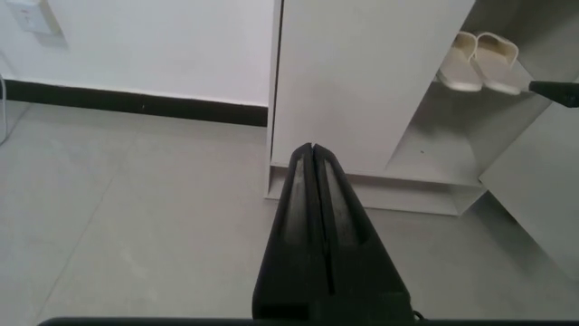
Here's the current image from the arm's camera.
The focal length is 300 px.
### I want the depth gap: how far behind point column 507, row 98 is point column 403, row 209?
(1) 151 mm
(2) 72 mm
1

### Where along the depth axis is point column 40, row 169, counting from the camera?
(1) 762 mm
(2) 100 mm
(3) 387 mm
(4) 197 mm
1

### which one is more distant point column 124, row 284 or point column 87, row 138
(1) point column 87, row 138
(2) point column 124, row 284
1

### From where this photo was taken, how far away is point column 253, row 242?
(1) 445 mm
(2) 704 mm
2

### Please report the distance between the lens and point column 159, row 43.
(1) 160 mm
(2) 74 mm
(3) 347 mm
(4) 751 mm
4

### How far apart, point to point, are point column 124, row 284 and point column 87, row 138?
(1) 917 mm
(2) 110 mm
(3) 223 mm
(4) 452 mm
4

